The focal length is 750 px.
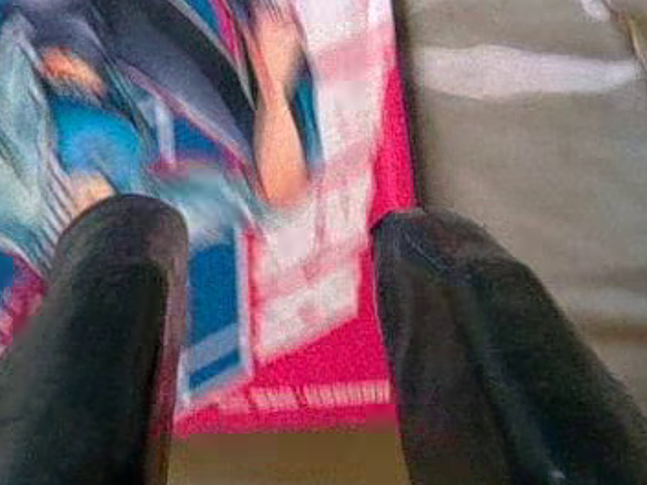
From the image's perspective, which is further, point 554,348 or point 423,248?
point 423,248

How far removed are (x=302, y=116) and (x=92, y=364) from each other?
158 mm

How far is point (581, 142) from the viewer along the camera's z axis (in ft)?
0.705

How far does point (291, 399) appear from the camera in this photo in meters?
0.199

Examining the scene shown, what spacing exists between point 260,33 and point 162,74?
0.031 metres

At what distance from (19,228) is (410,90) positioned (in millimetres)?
121

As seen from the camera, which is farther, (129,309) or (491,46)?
(491,46)

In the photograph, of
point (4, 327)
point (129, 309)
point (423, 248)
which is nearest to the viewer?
point (129, 309)

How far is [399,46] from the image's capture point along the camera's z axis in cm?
22.0

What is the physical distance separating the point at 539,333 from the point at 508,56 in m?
0.165

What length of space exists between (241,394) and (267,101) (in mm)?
82

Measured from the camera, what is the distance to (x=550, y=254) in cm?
21.4

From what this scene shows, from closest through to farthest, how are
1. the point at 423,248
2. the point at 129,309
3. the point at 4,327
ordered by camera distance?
the point at 129,309, the point at 423,248, the point at 4,327

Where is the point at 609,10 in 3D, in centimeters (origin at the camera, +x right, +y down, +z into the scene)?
(8.1, -6.7, 21.4)

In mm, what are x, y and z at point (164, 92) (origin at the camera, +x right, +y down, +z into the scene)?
(-47, -44, 209)

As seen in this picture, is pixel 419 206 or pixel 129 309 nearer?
pixel 129 309

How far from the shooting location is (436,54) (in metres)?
0.220

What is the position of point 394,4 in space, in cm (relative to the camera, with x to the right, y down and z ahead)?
(2.1, -7.2, 22.2)

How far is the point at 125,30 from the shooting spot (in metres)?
0.214

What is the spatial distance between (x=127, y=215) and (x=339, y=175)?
0.129 meters

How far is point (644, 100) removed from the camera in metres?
0.213

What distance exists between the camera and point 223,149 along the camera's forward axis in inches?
8.17

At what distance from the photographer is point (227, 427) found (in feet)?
0.649
